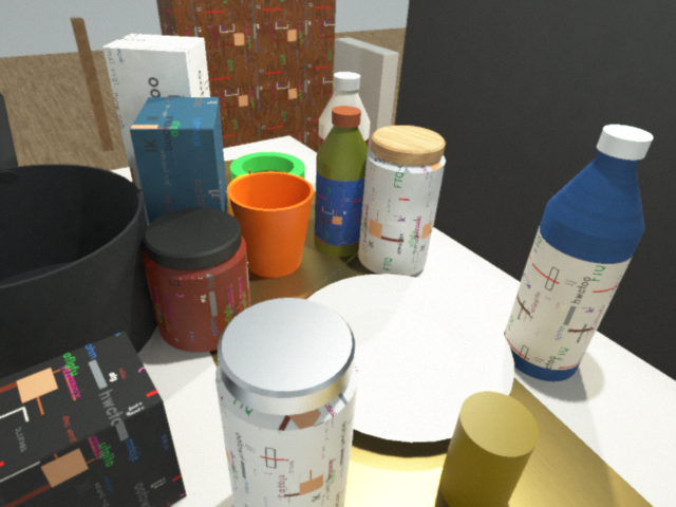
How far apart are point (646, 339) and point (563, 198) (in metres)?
0.485

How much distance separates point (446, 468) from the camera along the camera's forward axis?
1.018 feet

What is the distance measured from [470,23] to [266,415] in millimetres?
778

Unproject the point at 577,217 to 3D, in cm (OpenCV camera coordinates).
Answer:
(16.9, -2.6, 33.3)

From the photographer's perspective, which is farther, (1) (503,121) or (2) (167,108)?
(1) (503,121)

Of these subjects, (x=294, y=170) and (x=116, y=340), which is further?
(x=294, y=170)

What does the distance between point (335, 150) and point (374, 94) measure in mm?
1426

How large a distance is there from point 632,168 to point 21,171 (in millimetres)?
514

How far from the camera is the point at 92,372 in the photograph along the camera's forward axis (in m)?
0.270

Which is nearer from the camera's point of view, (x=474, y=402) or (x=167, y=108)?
(x=474, y=402)

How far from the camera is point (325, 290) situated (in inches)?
18.52

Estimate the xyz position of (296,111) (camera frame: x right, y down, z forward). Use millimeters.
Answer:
(-151, -513, 1703)

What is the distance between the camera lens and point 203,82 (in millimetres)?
496

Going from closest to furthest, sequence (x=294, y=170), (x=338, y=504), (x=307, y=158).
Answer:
(x=338, y=504) < (x=294, y=170) < (x=307, y=158)

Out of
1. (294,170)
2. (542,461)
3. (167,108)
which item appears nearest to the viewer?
(542,461)

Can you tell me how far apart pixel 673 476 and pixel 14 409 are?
42.8cm

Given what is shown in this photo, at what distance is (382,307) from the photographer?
18.47 inches

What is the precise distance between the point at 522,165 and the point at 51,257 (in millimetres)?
689

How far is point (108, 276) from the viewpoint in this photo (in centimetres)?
35.3

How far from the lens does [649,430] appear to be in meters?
0.371

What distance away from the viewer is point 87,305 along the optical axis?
13.59 inches

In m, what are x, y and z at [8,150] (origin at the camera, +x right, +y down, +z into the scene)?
(-0.324, -0.101, 0.464)

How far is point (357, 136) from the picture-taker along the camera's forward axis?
1.592ft
